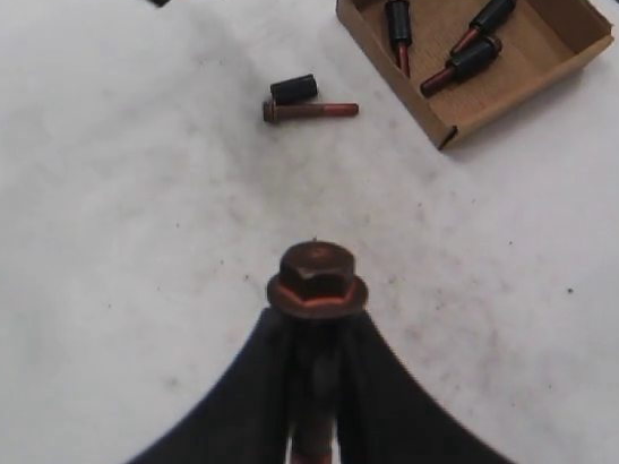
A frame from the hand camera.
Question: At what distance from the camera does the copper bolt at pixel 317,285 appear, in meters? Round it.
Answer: 0.10m

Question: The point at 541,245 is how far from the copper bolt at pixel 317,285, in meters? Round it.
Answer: 0.34m

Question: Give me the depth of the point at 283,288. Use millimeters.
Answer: 109mm

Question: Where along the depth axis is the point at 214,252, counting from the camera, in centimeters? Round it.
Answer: 40cm

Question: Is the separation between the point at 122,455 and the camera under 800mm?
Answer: Yes

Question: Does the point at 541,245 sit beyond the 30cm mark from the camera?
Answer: Yes

